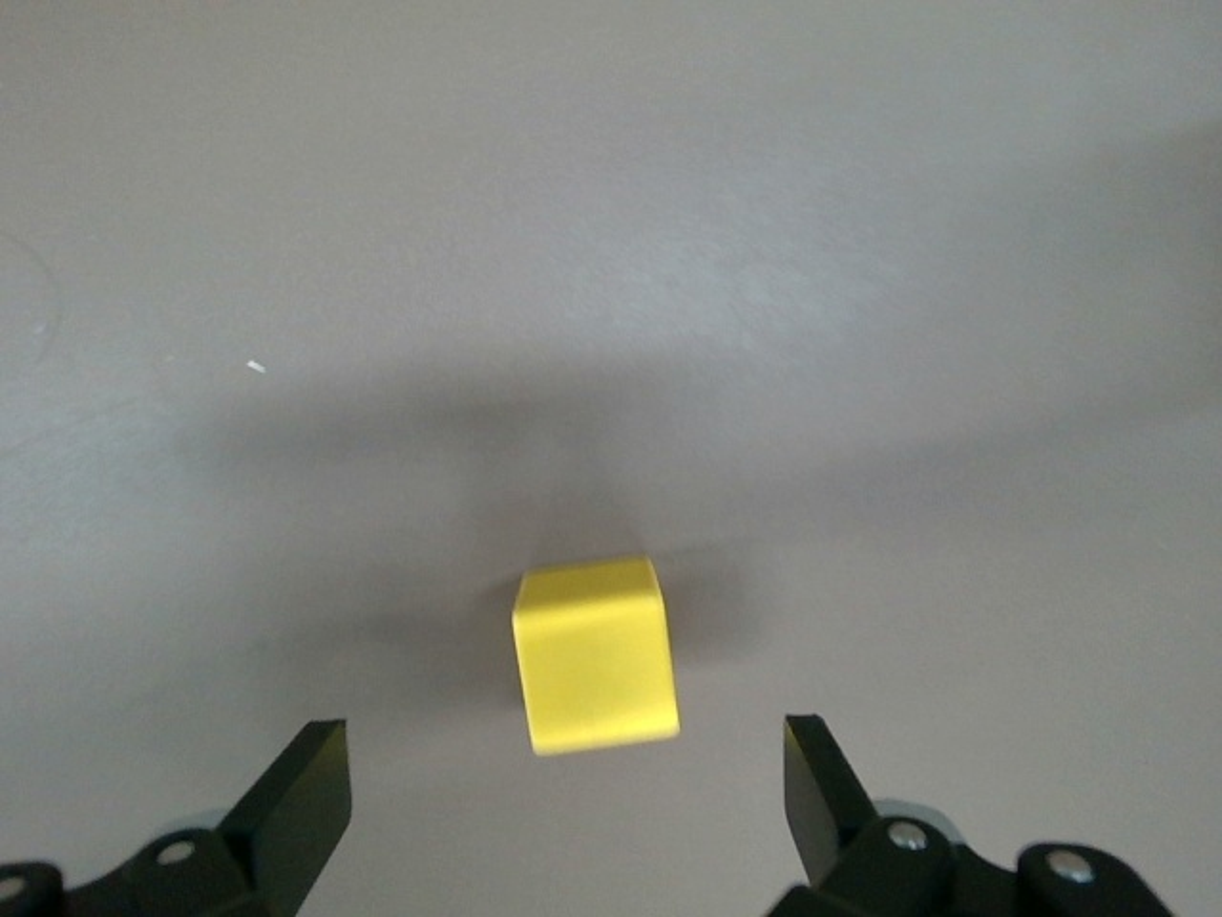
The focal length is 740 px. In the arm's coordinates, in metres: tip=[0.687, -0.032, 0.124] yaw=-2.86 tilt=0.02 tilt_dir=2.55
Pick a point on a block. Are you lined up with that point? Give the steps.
Block: pixel (596, 656)
Spot straight below the gripper: (577, 610)
Offset right in the picture ≈ 0.006 m
Offset up in the picture ≈ -0.015 m
Picture right, in the arm's axes = (cos(yaw), sin(yaw)) = (cos(-2.86), sin(-2.86)) = (-0.961, -0.278)
Picture up, in the arm's axes = (-sin(yaw), cos(yaw)) = (0.278, -0.961)
Move = offset right · picture right + offset up · picture up = 0.006 · (-0.961, -0.278) + (-0.015) · (0.278, -0.961) = (-0.010, 0.013) m
New position = tip + move = (0.687, -0.032) + (-0.010, 0.013) = (0.677, -0.019) m
Distance to move = √((-0.010)² + 0.013²) = 0.016 m
Lined up (within 0.02 m)? 0.016 < 0.02, so yes
